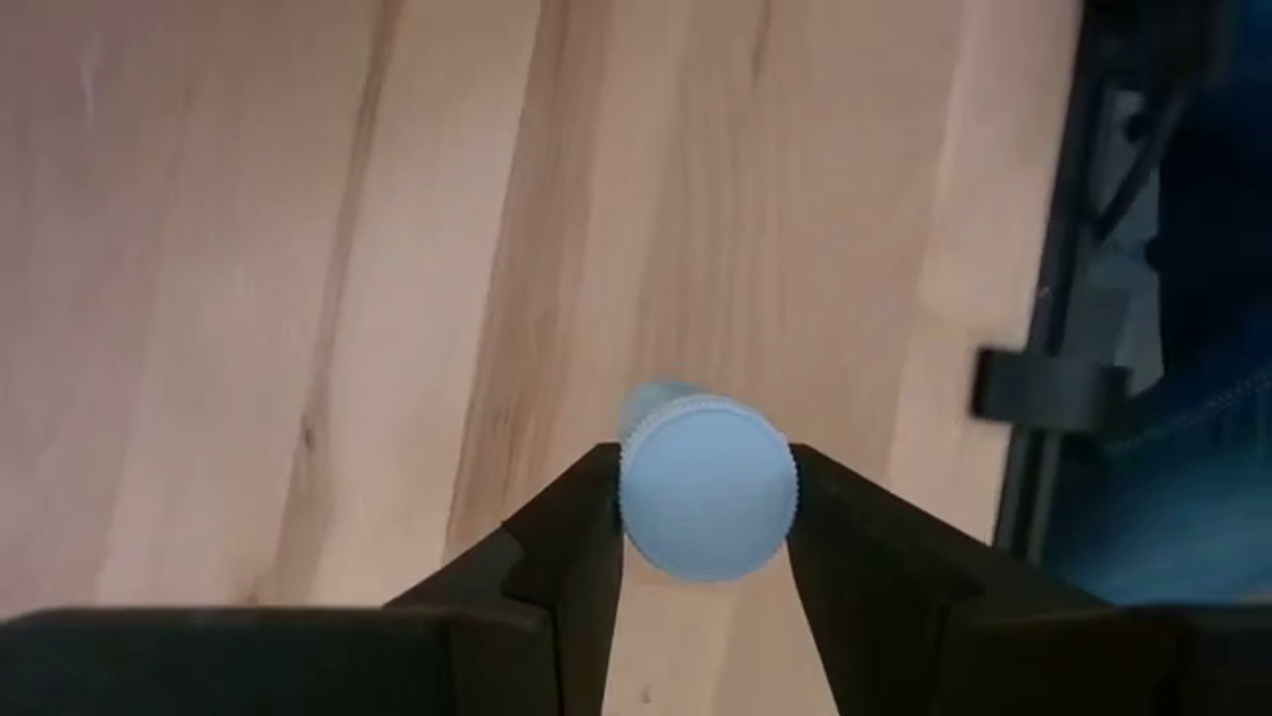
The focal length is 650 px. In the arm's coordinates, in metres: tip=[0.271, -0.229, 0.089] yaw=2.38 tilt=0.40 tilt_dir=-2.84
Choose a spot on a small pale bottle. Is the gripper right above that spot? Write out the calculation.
Small pale bottle: pixel (708, 484)
Spot straight below the gripper: (700, 475)
Offset right in the image ~ -0.001 m
Offset up in the image ~ 0.000 m
Image right, in the arm's axes = (cos(yaw), sin(yaw)) = (cos(2.38), sin(2.38)) = (-0.724, 0.690)
Image up, in the arm's axes = (-sin(yaw), cos(yaw)) = (-0.690, -0.724)
Move = offset right * image right + offset up * image up = -0.001 * (-0.724, 0.690) + 0.000 * (-0.690, -0.724) = (0.001, -0.001) m
Goal = tip + move = (0.271, -0.229) + (0.001, -0.001) = (0.272, -0.230) m
Distance to move = sqrt(0.001**2 + (-0.001)**2) = 0.001 m
Lined up (within 0.02 m)? 0.001 < 0.02, so yes
